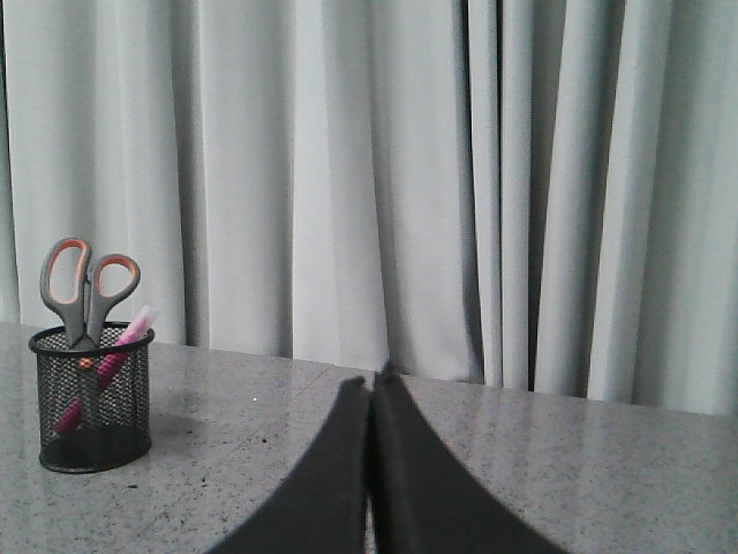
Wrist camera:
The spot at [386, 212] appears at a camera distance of 71.2 centimetres.
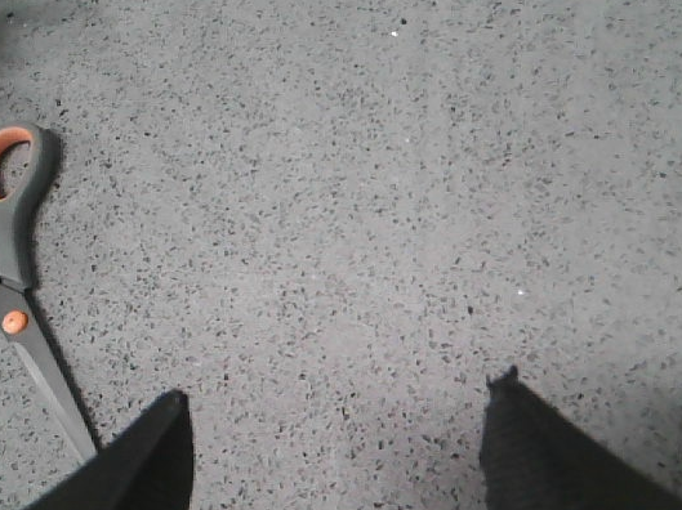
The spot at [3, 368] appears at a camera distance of 26.9 centimetres.
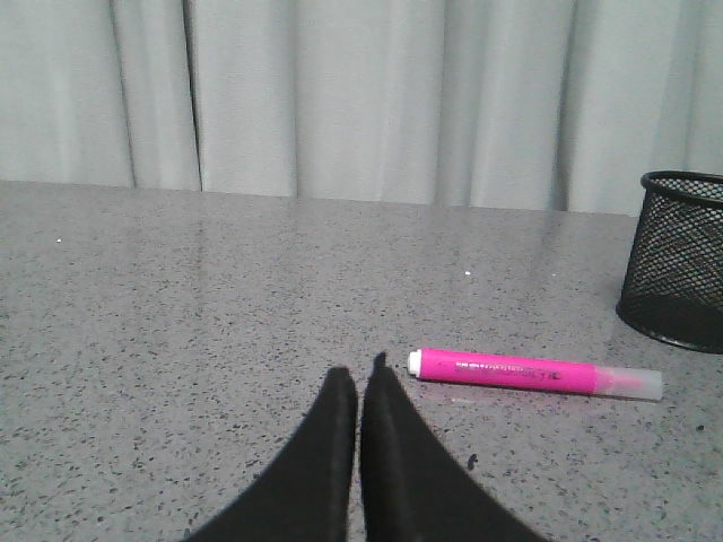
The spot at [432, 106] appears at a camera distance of 59.7 centimetres.
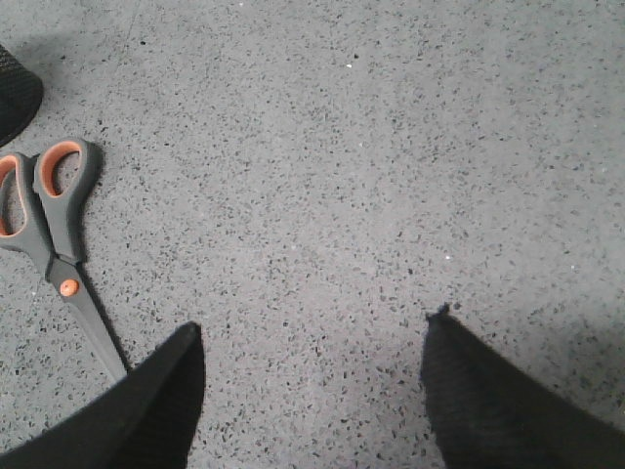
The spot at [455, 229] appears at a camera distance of 24.3 centimetres.
